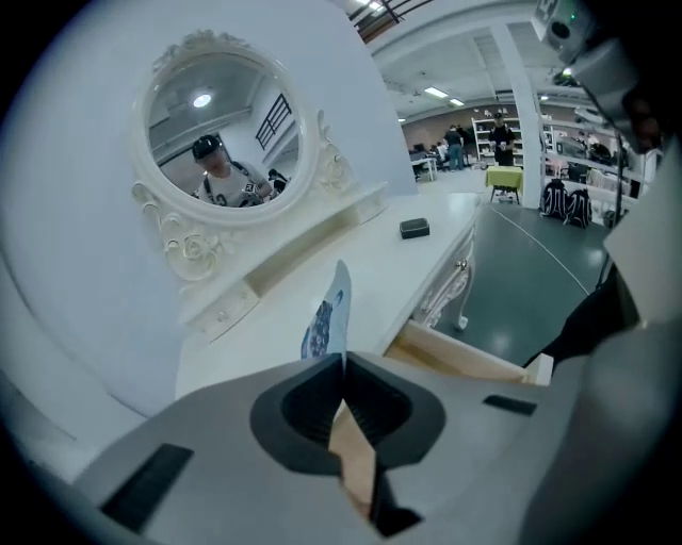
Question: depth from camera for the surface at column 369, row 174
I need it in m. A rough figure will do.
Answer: Approximately 0.63m

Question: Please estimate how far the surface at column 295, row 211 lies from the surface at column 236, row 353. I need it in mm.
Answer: Approximately 416mm

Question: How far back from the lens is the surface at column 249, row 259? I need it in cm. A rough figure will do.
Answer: Approximately 37cm

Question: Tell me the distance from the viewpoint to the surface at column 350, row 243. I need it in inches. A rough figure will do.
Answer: Approximately 18in

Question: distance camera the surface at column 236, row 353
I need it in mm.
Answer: Approximately 265mm

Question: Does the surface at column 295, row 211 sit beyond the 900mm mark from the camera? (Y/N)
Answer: N

